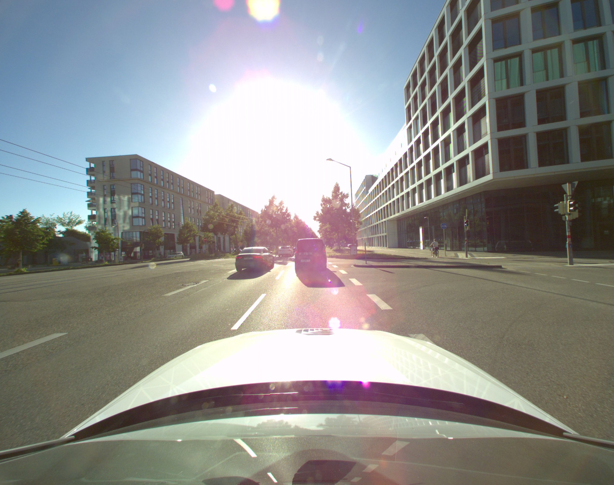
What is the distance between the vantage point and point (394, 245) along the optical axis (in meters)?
53.6

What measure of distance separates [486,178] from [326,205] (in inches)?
933

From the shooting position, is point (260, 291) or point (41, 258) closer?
point (260, 291)

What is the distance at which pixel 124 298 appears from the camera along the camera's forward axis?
697 centimetres

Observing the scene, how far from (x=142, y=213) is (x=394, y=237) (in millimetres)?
61696

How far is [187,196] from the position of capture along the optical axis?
7545cm

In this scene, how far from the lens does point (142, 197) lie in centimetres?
5731

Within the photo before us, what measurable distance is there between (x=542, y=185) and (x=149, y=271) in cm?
3499

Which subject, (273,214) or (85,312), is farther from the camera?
(273,214)

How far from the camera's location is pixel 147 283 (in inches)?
389

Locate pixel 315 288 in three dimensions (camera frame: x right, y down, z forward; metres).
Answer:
(0.15, 1.56, 7.70)

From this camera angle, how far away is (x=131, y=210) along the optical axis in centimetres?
5557

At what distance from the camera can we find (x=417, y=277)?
911 cm

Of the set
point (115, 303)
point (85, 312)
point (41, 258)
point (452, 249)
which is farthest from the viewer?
point (41, 258)

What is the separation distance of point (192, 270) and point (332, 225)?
2776cm

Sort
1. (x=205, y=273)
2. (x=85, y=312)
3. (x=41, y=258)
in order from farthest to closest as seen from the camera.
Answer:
(x=41, y=258) → (x=205, y=273) → (x=85, y=312)

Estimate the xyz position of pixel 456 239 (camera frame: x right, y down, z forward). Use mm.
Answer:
(18565, -164, 29426)

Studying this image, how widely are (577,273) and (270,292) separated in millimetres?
11777

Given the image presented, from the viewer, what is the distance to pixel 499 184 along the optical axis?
70.9 feet

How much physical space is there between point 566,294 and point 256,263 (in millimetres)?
11510

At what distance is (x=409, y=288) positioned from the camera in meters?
7.21

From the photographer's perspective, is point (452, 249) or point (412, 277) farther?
point (452, 249)

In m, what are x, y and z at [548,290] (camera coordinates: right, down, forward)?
(6.76, 1.39, 6.55)
